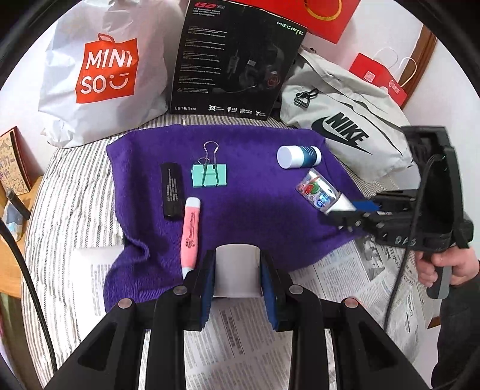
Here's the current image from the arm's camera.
The teal binder clip seen at x=209, y=175 sits 0.220 meters from the camera.
The true width of the black stick seen at x=172, y=189 is 0.025 meters.
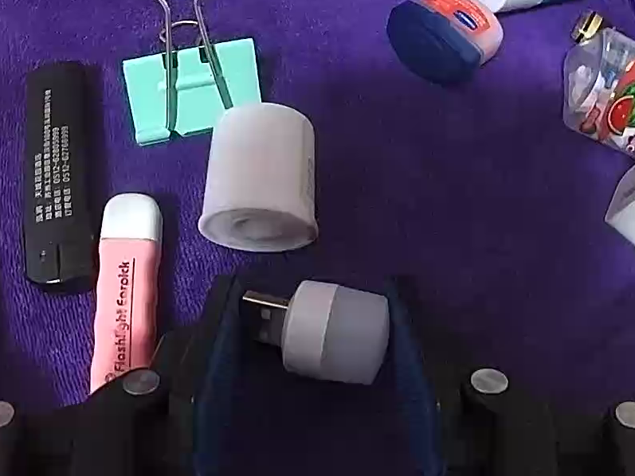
The pink flashlight seen at x=126, y=282 sits 0.115 meters from the camera.
The true width of the grey cylinder seen at x=259, y=178 is 0.027 meters.
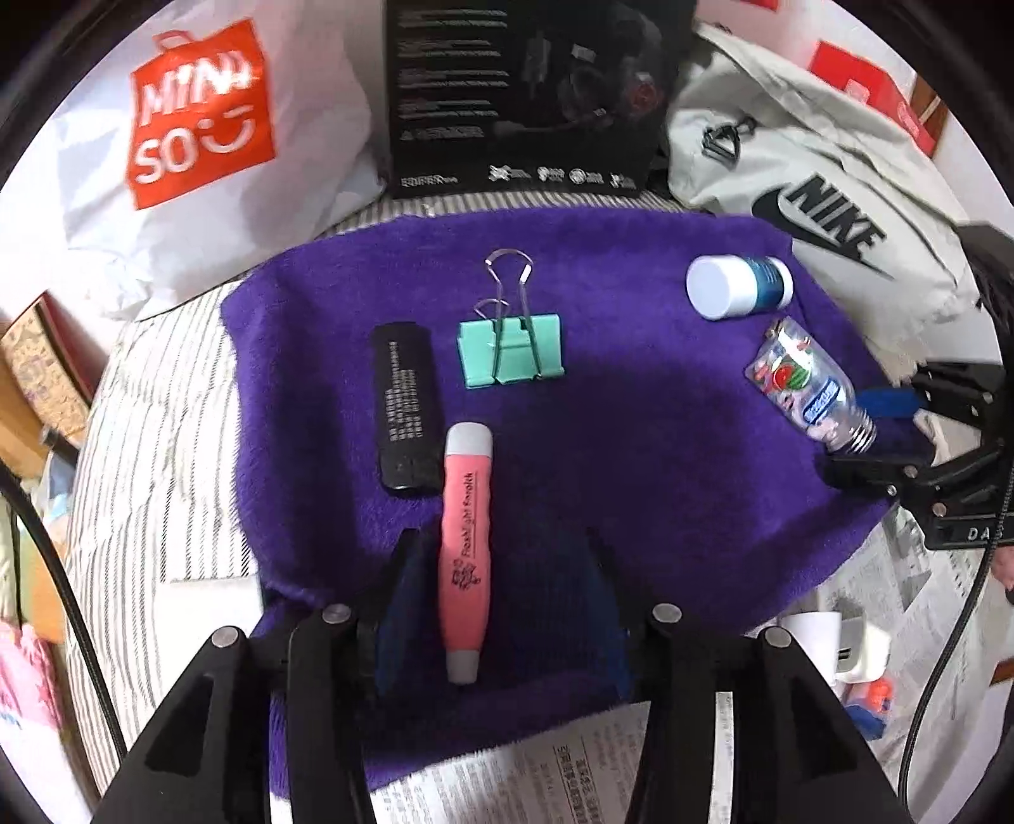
The green binder clip seen at x=511, y=354 sits 0.157 meters from the camera.
The true width of the black bar seen at x=405, y=405 is 0.025 meters.
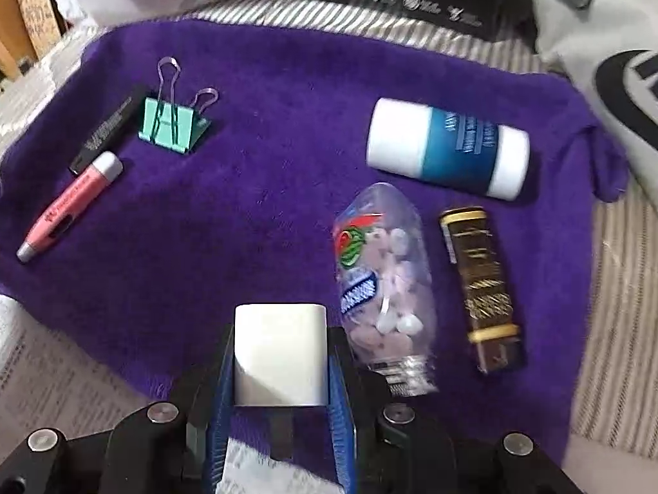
The brown-gold tube seen at x=482, y=289 sits 0.152 meters from the camera.
The true width of the white plug charger seen at x=281, y=353 is 0.025 meters.
